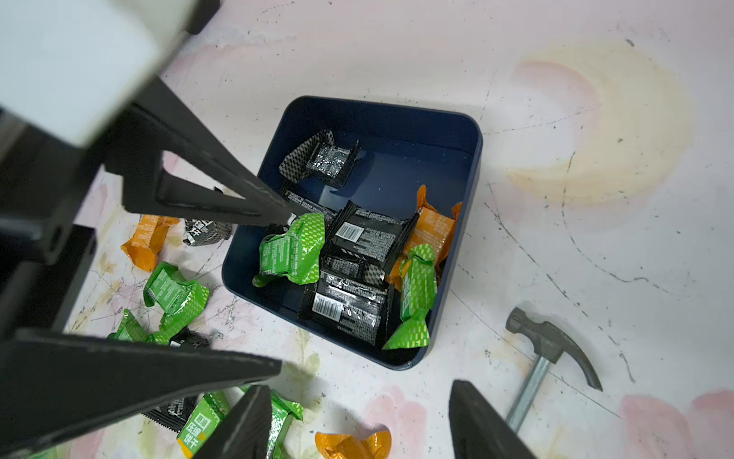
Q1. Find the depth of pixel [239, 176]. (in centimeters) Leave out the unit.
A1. 13.1

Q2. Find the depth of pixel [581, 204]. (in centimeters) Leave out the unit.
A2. 25.1

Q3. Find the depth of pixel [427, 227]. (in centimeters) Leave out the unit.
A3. 25.8

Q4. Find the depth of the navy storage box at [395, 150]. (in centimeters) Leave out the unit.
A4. 31.0

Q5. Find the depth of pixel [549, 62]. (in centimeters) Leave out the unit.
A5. 29.1

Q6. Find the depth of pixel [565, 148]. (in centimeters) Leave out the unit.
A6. 26.6

